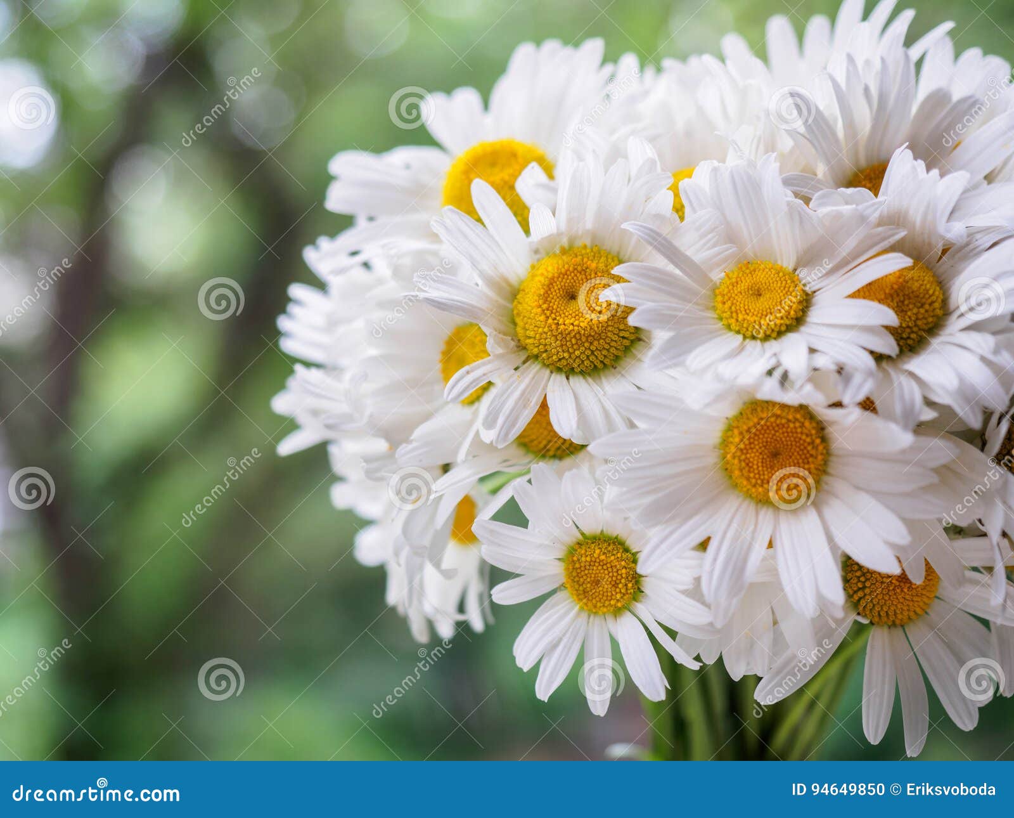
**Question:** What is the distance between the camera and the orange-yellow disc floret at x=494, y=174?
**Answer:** 18.7cm.

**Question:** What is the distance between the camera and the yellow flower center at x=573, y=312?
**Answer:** 16.0cm.

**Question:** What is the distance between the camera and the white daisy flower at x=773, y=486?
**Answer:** 14.8cm.

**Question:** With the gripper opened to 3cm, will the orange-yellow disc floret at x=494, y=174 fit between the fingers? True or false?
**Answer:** True.

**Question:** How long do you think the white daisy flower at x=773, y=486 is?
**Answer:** 5.1cm.

